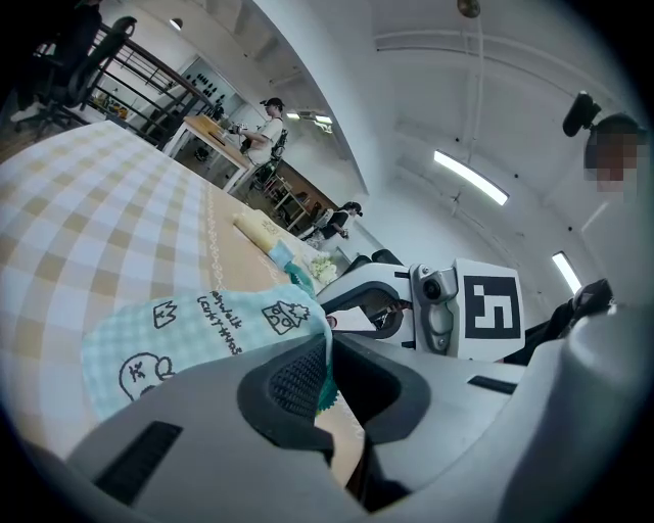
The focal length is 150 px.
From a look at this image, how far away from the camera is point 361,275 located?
0.157 meters

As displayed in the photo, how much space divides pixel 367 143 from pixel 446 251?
2806 millimetres

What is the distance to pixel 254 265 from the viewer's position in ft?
1.172

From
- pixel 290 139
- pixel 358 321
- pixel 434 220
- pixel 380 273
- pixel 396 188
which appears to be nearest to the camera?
pixel 380 273

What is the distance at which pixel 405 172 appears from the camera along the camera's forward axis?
3440mm

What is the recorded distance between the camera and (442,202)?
9.970 ft

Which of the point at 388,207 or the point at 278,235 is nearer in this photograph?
the point at 278,235

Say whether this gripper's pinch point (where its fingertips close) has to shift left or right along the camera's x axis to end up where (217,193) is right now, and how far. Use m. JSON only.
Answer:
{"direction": "left", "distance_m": 0.381}

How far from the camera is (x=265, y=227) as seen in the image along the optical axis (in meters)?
0.456

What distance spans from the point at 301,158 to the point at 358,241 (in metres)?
4.119

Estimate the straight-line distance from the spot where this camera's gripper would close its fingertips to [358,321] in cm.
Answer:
61.0

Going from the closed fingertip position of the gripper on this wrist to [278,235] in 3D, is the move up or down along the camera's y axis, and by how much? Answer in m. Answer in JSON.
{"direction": "up", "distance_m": 0.137}

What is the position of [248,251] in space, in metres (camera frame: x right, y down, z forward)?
(-0.203, -0.022, 0.373)

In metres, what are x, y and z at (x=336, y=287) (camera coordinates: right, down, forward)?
(0.010, 0.028, 0.155)

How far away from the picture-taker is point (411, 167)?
128.10 inches

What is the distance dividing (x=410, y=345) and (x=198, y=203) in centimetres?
50.4

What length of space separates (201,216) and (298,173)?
18.950ft

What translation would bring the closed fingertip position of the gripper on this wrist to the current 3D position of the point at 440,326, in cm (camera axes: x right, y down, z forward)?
(9.2, 0.5, 0.2)

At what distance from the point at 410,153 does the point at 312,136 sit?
378.7 cm

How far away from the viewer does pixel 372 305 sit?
0.180 m

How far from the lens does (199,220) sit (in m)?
0.286

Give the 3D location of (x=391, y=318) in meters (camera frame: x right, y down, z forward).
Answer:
(0.064, 0.057, 0.141)

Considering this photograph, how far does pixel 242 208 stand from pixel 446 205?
4.138 metres

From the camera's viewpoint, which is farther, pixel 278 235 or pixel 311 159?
pixel 311 159

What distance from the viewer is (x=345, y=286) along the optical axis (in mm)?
154

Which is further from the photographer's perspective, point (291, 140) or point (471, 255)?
point (291, 140)

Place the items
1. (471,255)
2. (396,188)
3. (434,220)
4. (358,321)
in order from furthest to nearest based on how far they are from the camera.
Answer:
1. (396,188)
2. (434,220)
3. (471,255)
4. (358,321)
